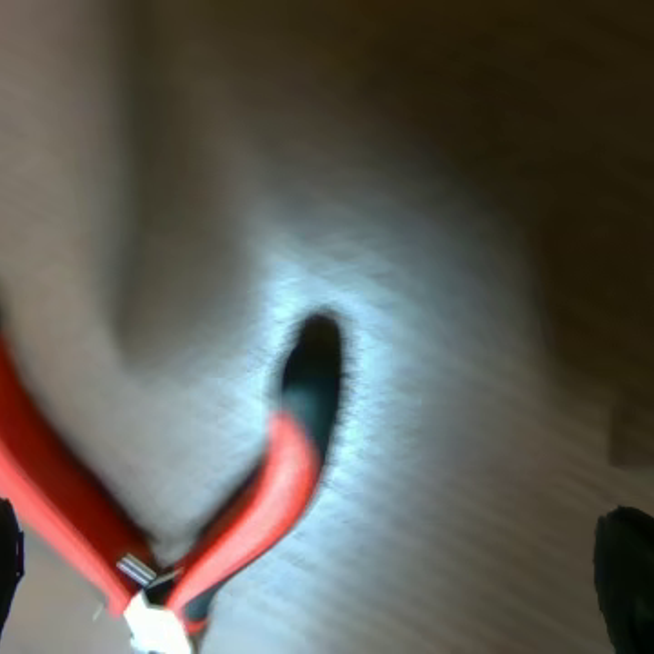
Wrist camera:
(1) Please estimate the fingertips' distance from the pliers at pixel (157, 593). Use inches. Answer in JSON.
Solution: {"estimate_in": 2.5}
